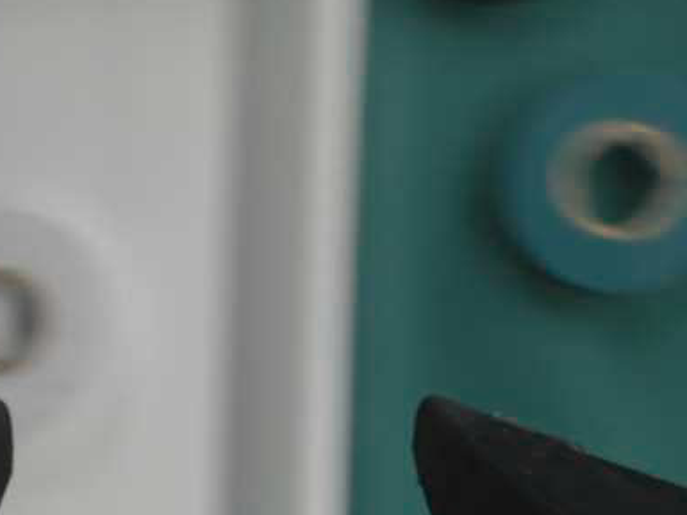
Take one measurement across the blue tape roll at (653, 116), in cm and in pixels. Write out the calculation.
Physical span ≈ 7.1 cm
Edge pixels: (612, 77), (624, 290)
Apparent span = √((624 − 612)² + (290 − 77)²) = 213 px
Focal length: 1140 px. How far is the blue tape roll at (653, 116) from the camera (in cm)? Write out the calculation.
Distance = focal length × physical span / apparent span = 1140 × 7.1 / 213 = 38.0 cm
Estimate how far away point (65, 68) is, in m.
0.40
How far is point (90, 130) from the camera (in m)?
0.40
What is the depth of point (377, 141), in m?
0.39
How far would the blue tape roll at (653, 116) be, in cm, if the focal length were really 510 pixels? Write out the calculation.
Distance = focal length × physical span / apparent span = 510 × 7.1 / 213 = 17.0 cm
